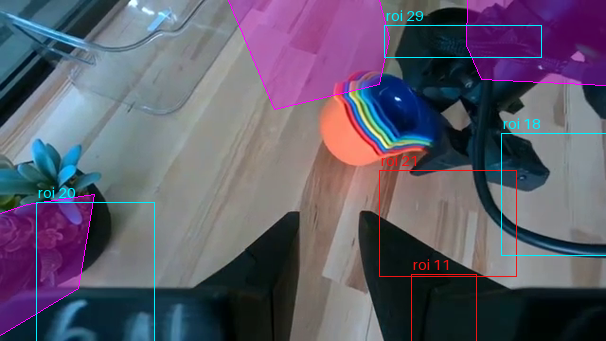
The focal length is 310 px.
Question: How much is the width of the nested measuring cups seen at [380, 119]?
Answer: About 0.100 m.

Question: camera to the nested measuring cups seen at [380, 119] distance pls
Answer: About 0.253 m.

